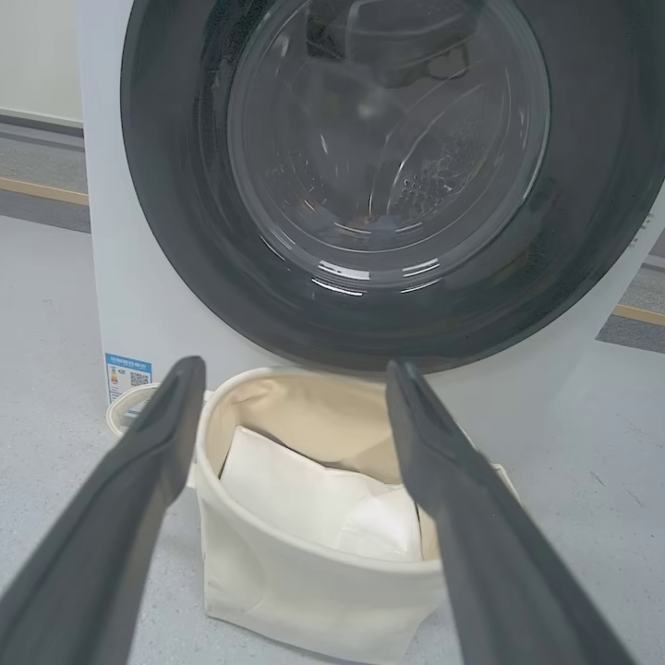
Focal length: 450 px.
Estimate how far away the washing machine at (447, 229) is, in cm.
48.7
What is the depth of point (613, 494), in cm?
74.1
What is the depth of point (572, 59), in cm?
36.1
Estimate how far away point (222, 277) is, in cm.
49.2
